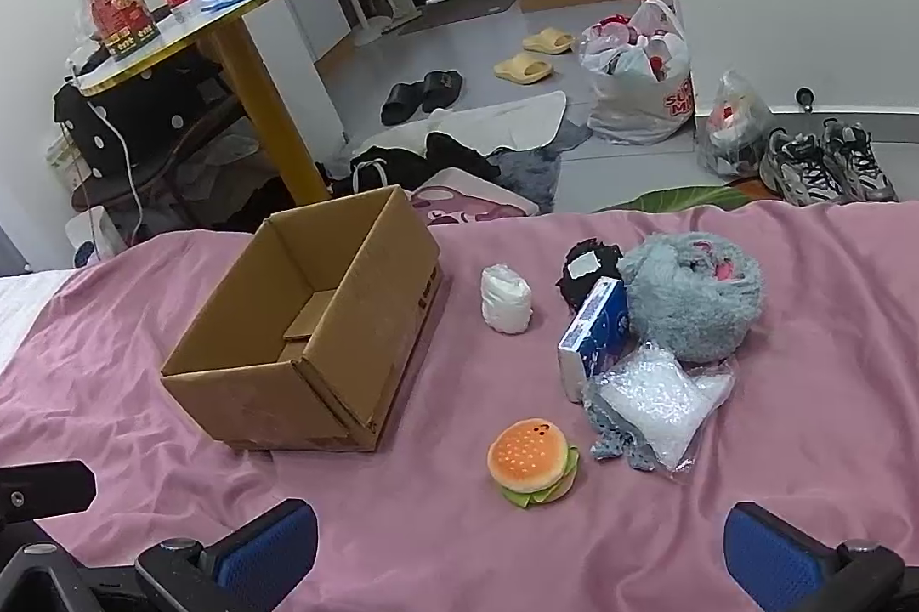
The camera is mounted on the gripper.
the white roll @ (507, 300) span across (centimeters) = 4
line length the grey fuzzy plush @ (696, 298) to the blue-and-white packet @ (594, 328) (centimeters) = 7
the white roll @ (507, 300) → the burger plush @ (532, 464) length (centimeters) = 15
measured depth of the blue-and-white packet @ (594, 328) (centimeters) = 41
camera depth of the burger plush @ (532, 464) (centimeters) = 37
